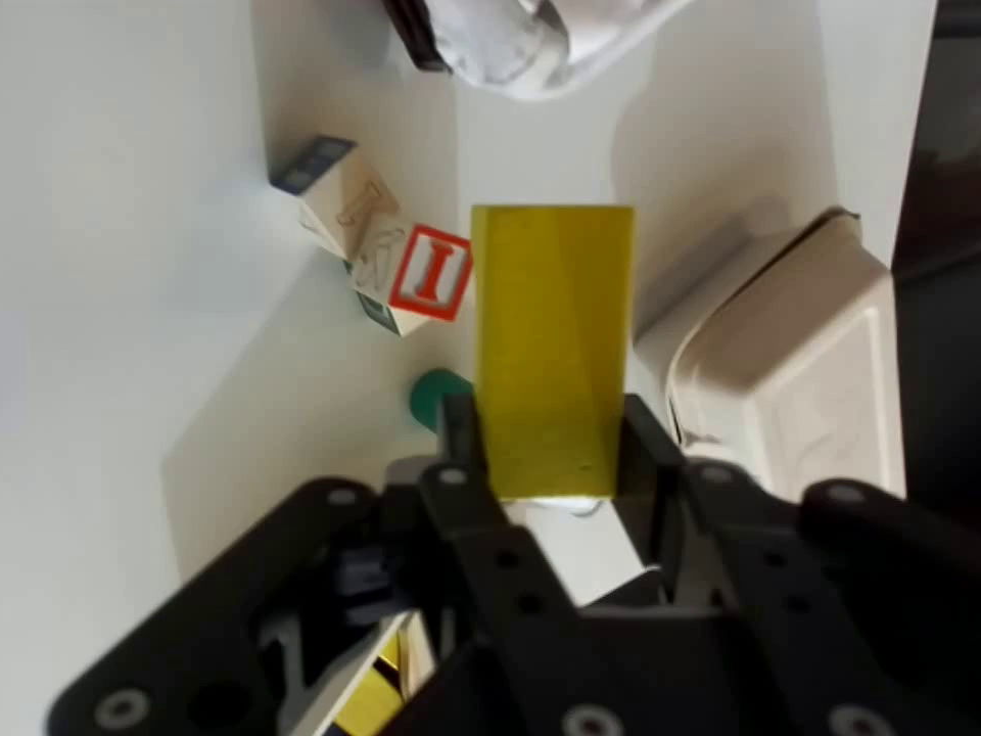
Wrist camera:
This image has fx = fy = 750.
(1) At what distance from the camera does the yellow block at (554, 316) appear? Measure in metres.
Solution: ~0.15 metres
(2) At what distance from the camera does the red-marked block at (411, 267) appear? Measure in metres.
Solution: ~0.26 metres
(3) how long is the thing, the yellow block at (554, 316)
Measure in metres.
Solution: ~0.06 metres
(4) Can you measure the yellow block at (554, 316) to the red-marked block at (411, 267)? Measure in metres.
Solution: ~0.12 metres
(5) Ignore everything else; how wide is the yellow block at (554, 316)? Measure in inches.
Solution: ~1 inch
